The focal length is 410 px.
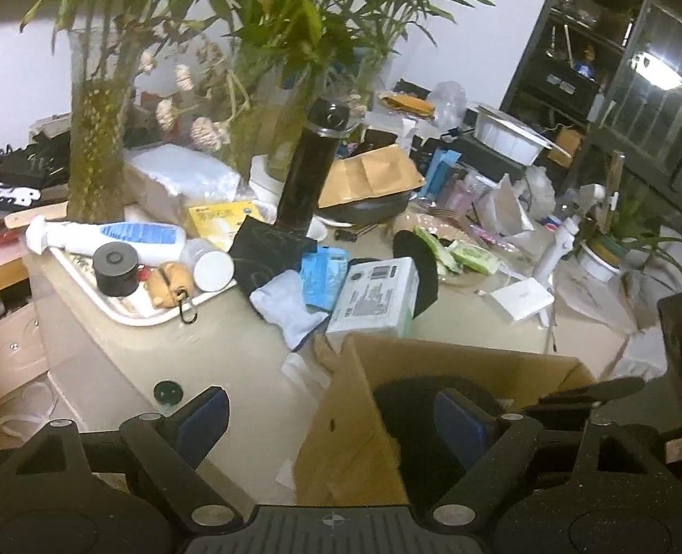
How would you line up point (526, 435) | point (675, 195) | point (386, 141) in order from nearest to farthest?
1. point (526, 435)
2. point (386, 141)
3. point (675, 195)

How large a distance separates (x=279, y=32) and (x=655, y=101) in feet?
7.679

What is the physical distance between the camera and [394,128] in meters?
0.949

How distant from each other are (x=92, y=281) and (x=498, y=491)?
1.665ft

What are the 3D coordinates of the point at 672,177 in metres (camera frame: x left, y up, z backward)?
(-1.908, 0.603, -1.715)

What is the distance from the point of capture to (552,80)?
4.316 feet

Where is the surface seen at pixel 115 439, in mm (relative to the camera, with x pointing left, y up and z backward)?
(52, -37, -79)

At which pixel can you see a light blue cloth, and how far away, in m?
(281,303), 0.490 m

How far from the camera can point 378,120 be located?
0.960 meters

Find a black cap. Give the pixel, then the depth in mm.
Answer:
[424, 270], 572 mm

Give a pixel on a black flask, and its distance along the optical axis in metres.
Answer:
[314, 166], 0.631 metres

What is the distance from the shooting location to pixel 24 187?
0.533 meters

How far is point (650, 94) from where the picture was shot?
1685mm

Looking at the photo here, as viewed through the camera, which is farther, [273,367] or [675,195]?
[675,195]

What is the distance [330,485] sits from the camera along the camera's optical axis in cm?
26.1

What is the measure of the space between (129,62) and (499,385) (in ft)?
1.770

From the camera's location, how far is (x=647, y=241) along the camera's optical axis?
5.342ft

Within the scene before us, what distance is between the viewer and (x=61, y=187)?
0.582m

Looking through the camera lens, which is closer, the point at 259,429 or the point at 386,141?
the point at 259,429

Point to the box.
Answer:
[446, 358]

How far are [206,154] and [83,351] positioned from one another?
37.5cm

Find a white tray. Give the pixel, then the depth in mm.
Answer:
(128, 314), 432 mm

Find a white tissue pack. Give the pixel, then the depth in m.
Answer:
(375,298), 0.493 m
